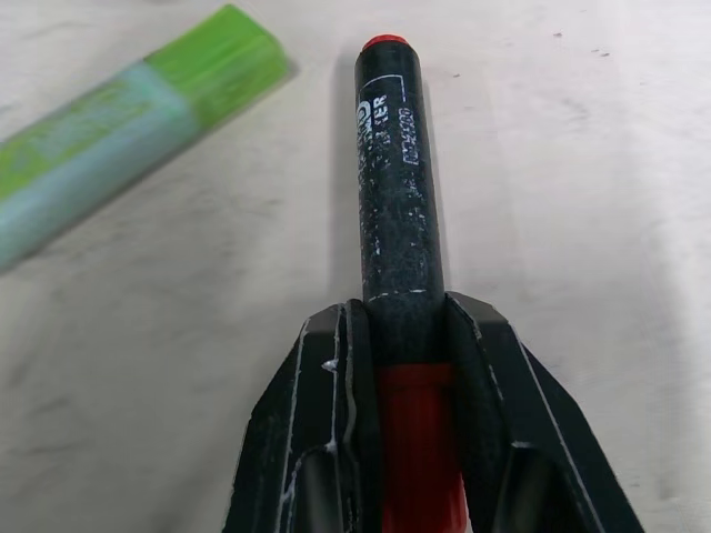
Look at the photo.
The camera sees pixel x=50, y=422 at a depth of 0.089 m.
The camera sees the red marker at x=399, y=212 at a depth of 0.097 m.
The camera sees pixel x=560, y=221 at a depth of 0.113 m.
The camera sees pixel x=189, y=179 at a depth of 0.116 m.
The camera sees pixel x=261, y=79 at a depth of 0.126 m.
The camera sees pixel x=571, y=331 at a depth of 0.101 m.
